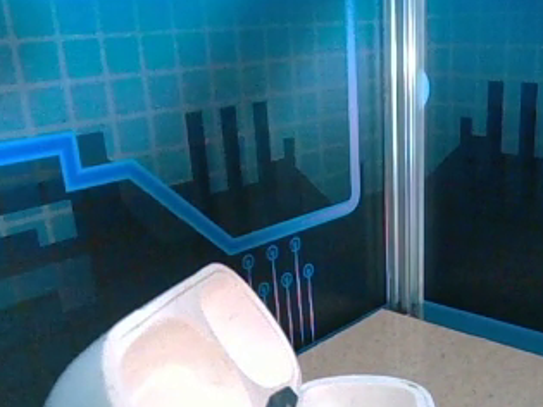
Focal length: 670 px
camera range to point (466, 43): 796 mm
point (388, 256) ↔ point (466, 43) distance: 297 mm
point (224, 54) vs point (388, 256) nearer: point (224, 54)
distance camera to point (109, 299): 637 mm
shallower of point (12, 247) and point (519, 69): point (12, 247)
point (212, 250) observed depth: 714 mm
Euclidean distance point (224, 54) to point (12, 247): 275 mm
